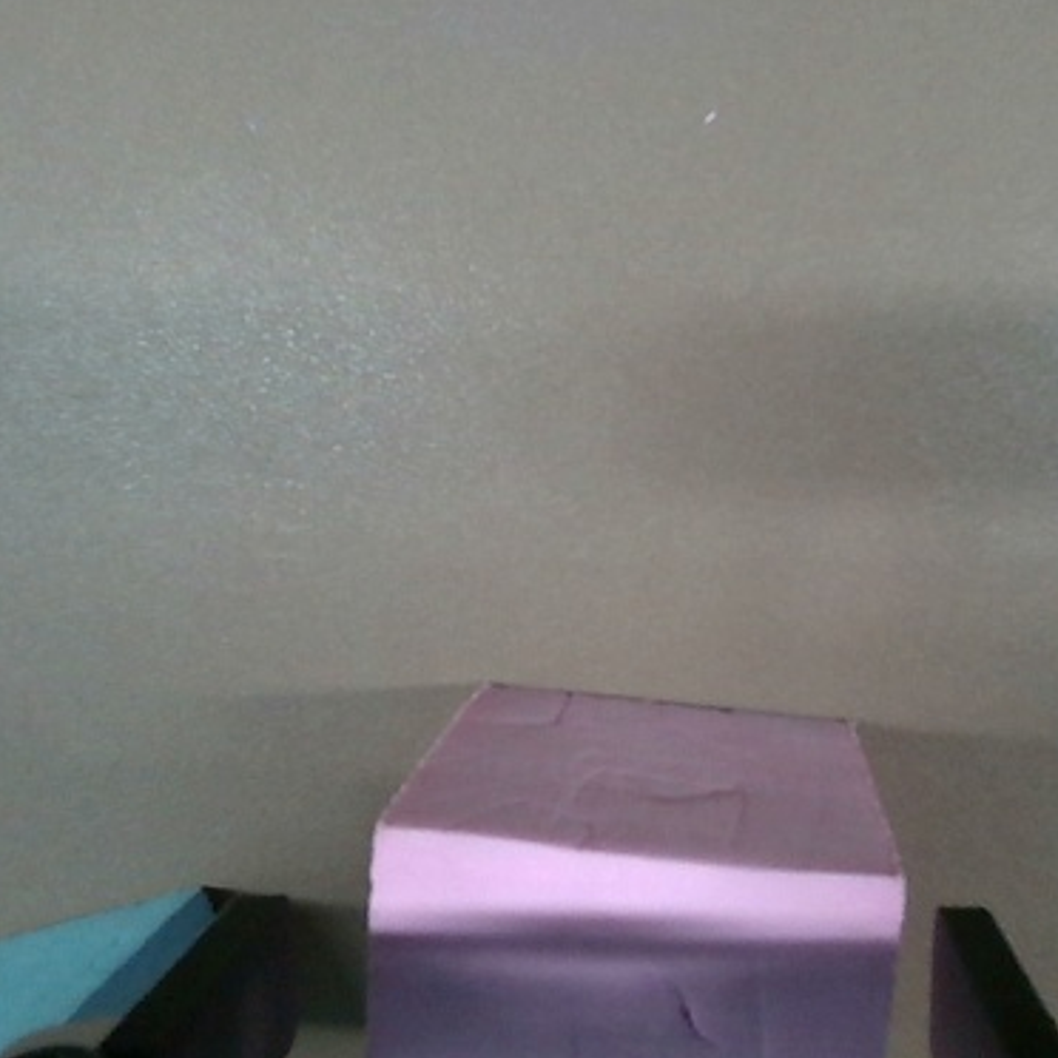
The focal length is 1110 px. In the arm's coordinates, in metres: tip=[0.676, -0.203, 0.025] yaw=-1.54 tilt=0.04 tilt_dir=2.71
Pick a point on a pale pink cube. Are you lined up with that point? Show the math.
Pale pink cube: pixel (632, 979)
Spot straight below the gripper: (613, 963)
Gap right in the picture ~ 0.005 m
Gap up in the picture ~ 0.014 m
Picture right, in the arm's axes = (cos(yaw), sin(yaw)) = (cos(-1.54), sin(-1.54)) = (0.031, -1.000)
Picture up, in the arm's axes = (-sin(yaw), cos(yaw)) = (1.000, 0.031)
Move = gap right * picture right + gap up * picture up = 0.005 * (0.031, -1.000) + 0.014 * (1.000, 0.031) = (0.014, -0.005) m
Target = tip + move = (0.676, -0.203) + (0.014, -0.005) = (0.690, -0.208) m
Distance to move = sqrt(0.014**2 + (-0.005)**2) = 0.015 m
Lined up (within 0.02 m)? 0.015 < 0.02, so yes
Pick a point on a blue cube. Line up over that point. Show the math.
Blue cube: pixel (21, 1002)
Spot straight below the gripper: (613, 963)
Gap right in the picture ~ -0.091 m
Gap up in the picture ~ -0.006 m
Picture right, in the arm's axes = (cos(yaw), sin(yaw)) = (cos(-1.54), sin(-1.54)) = (0.031, -1.000)
Picture up, in the arm's axes = (-sin(yaw), cos(yaw)) = (1.000, 0.031)
Move = gap right * picture right + gap up * picture up = -0.091 * (0.031, -1.000) + (-0.006) * (1.000, 0.031) = (-0.009, 0.091) m
Target = tip + move = (0.676, -0.203) + (-0.009, 0.091) = (0.667, -0.112) m
Distance to move = sqrt((-0.009)**2 + 0.091**2) = 0.091 m
Already lined up (within 0.02 m)? 0.091 >= 0.02, so no
